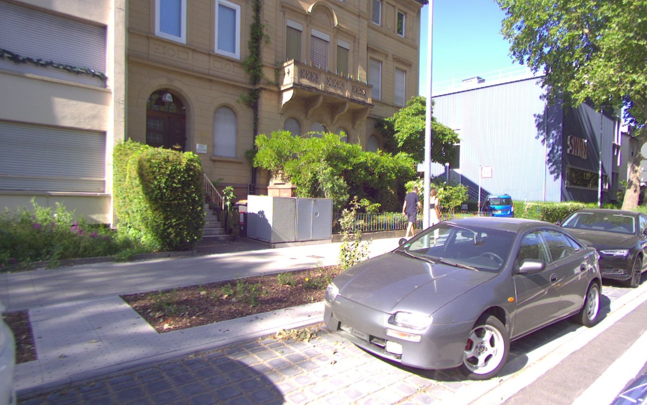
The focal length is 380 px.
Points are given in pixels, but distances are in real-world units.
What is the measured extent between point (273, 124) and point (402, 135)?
19.1ft

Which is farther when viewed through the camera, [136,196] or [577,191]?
[577,191]

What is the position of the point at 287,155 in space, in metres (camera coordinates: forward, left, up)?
(12.95, 1.21, 1.53)

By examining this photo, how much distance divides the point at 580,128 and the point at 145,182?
38.8 m

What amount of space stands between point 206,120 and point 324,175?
4.90m

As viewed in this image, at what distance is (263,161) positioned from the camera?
44.3 feet

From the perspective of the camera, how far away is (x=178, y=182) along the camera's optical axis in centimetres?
817

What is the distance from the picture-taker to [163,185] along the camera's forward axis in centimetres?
794

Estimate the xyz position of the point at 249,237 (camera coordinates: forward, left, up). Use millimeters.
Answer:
(10975, 2120, -948)

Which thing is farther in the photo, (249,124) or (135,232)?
(249,124)

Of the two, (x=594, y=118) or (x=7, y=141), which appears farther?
(x=594, y=118)

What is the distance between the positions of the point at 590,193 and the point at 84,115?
4191 cm

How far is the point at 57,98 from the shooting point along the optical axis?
32.5ft

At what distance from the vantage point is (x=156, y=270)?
6.88 meters

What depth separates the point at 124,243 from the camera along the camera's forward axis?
825 cm

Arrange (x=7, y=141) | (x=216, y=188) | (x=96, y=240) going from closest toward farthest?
1. (x=96, y=240)
2. (x=7, y=141)
3. (x=216, y=188)

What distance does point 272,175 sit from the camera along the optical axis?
14450 millimetres

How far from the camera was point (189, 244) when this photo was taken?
27.9 ft

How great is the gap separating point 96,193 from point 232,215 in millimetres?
4648

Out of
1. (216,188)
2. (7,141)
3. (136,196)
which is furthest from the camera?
(216,188)

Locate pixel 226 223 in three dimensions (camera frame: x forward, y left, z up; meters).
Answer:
(11.32, 2.87, -0.58)

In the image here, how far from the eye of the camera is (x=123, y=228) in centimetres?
1082

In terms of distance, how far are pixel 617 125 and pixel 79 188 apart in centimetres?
5925
